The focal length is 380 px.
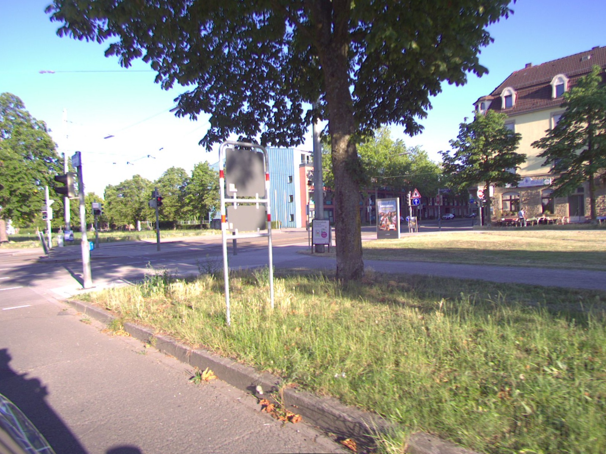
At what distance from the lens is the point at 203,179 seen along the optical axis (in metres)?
56.7

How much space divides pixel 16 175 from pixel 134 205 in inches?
1635

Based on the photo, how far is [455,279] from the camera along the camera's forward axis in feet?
23.1

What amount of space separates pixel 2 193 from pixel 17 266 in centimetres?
2465

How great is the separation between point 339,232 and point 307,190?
58.2 metres

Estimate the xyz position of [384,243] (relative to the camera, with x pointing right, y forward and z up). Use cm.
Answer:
(425, 1936, -80)

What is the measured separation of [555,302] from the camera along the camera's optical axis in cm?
521

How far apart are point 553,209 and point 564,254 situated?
37.3 metres

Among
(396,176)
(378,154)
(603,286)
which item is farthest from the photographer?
(396,176)

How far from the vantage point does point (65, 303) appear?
26.6ft

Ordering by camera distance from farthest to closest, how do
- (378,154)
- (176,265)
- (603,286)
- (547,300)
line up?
(378,154) → (176,265) → (603,286) → (547,300)

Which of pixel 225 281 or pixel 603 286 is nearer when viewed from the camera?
pixel 603 286

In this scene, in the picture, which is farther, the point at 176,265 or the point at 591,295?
the point at 176,265

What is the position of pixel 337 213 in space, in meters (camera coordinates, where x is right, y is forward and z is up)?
(0.62, 6.74, 0.24)

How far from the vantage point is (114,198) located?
238ft

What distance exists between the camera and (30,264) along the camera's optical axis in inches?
678

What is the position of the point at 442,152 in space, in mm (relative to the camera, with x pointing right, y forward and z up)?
(11345, 30366, 5878)

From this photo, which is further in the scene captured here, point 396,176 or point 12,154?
point 396,176

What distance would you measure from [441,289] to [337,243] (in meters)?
1.95

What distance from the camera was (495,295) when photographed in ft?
19.1

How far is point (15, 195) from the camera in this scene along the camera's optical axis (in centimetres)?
3227

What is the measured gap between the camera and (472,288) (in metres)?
6.37

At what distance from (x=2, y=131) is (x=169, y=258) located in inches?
1147
